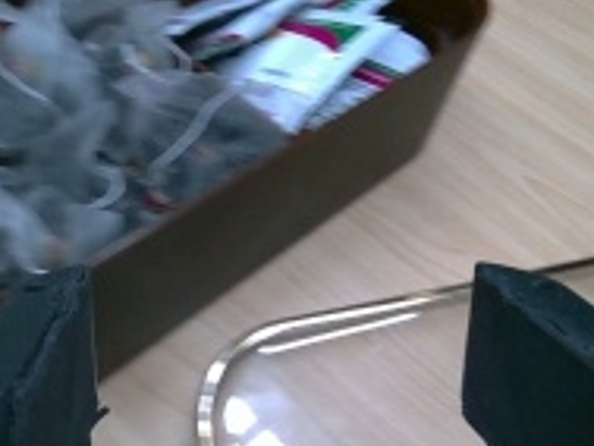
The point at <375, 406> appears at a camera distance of 9 inches.
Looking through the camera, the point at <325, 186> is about 10 inches away.
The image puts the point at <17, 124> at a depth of 8 inches.
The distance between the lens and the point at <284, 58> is 10 inches.
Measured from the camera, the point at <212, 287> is 9 inches away.
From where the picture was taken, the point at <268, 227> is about 9 inches away.
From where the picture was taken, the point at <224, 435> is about 8 inches away.
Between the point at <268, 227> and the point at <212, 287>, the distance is 1 inch.
